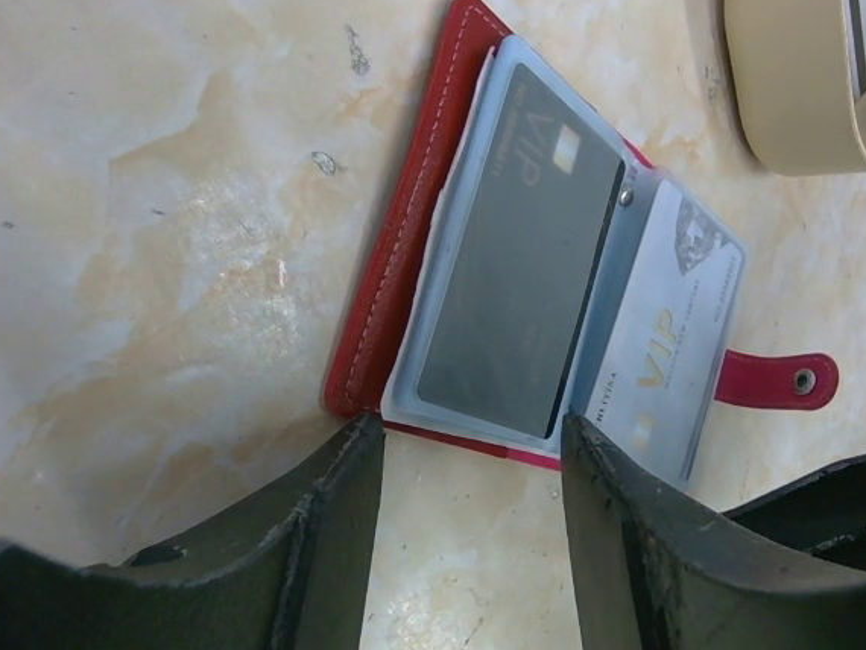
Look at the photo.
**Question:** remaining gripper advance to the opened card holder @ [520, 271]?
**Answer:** 1.6 in

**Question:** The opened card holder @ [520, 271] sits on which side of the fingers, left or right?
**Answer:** right

